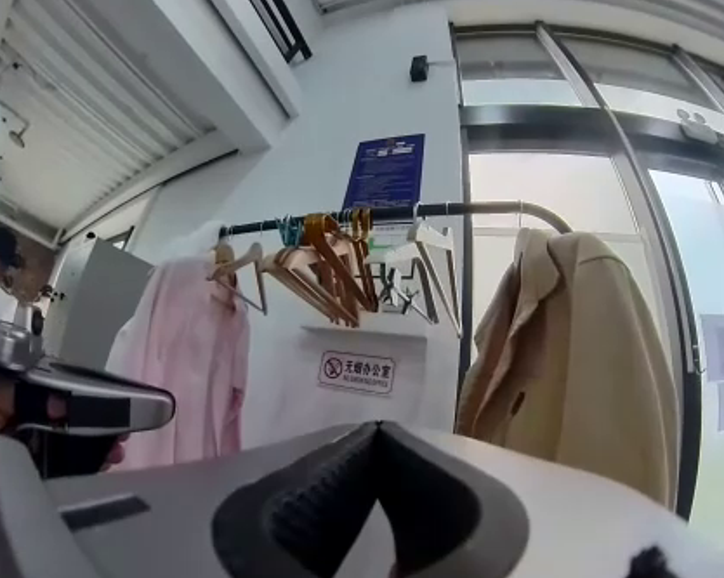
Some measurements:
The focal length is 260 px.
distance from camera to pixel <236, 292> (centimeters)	73.5
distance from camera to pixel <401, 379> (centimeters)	72.9
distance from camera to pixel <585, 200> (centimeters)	104.4
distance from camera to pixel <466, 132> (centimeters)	131.5
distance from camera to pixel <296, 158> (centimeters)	126.0
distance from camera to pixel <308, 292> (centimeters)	45.1
